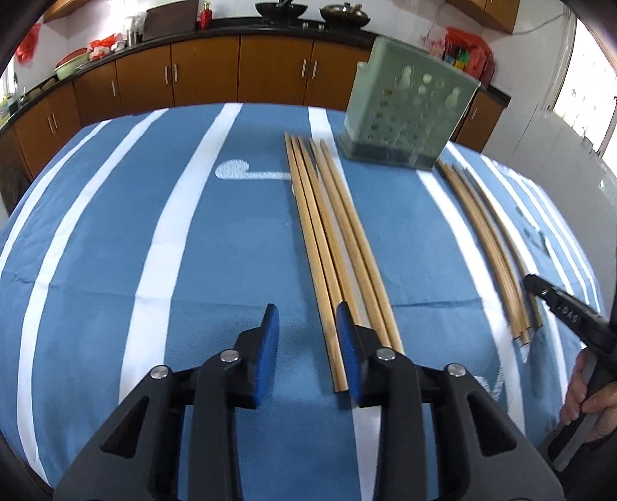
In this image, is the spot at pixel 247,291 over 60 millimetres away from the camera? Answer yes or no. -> Yes.
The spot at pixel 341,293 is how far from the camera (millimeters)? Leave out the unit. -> 149
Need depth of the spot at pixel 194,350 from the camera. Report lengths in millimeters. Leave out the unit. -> 112
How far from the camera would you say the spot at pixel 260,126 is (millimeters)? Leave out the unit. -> 273
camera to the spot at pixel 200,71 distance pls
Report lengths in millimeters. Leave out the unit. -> 908
